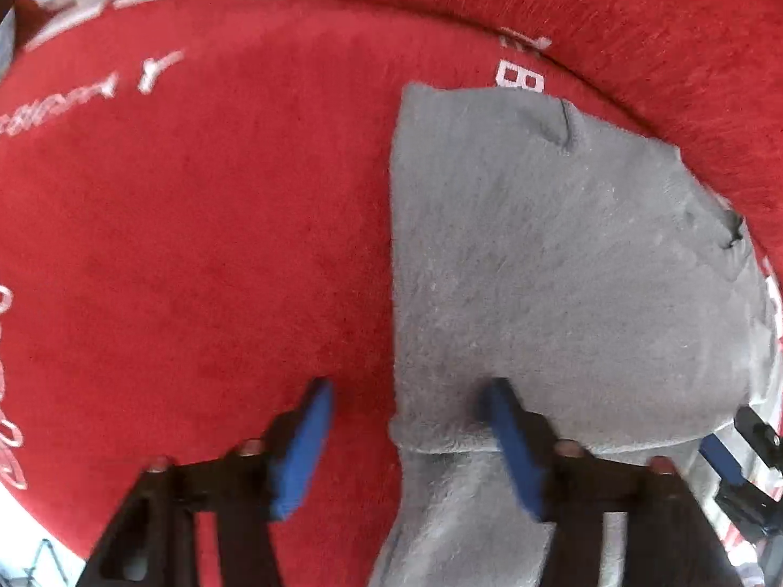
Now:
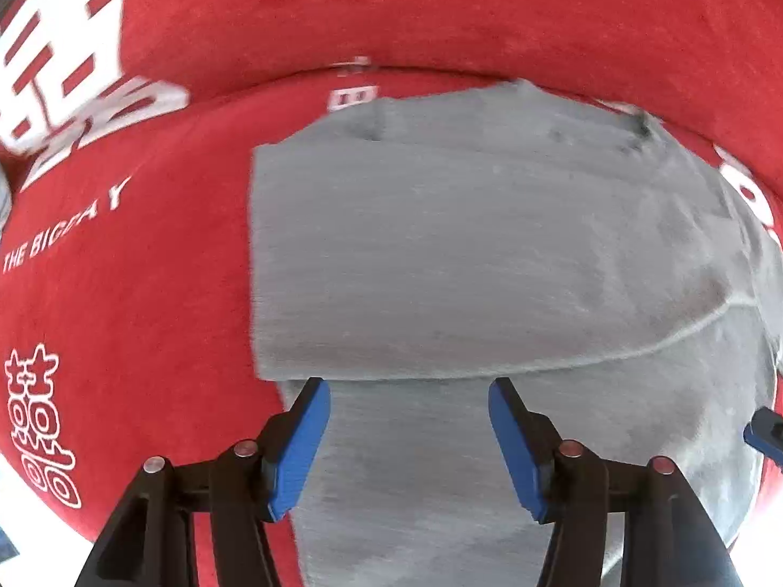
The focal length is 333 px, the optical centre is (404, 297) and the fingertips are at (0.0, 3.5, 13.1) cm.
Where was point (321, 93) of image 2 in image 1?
[485, 56]
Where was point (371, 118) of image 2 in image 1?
[559, 120]
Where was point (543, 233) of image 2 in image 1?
[675, 314]
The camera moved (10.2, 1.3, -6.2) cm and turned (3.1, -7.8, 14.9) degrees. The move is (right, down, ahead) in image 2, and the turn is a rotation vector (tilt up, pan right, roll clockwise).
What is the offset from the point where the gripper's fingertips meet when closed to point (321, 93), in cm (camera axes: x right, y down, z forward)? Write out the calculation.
Match in image 1: (485, 56)
Lens distortion: too large to triangulate
Depth by eye ≈ 22.9 cm
Right of the camera ≈ -6.8 cm
Down from the camera ≈ -16.7 cm
Offset = (right, down, depth) − fingertips = (-6.8, -16.7, 22.9) − (0.0, 3.5, 13.1) = (-6.8, -20.2, 9.8) cm
Would the fingertips close on that exact spot? no
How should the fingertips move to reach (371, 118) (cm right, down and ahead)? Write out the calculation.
Match in image 1: (559, 120)
Lens distortion: too large to triangulate
Depth by eye ≈ 21.2 cm
Right of the camera ≈ -2.3 cm
Down from the camera ≈ -12.7 cm
Offset = (right, down, depth) − fingertips = (-2.3, -12.7, 21.2) − (0.0, 3.5, 13.1) = (-2.3, -16.2, 8.1) cm
Would the fingertips close on that exact spot? no
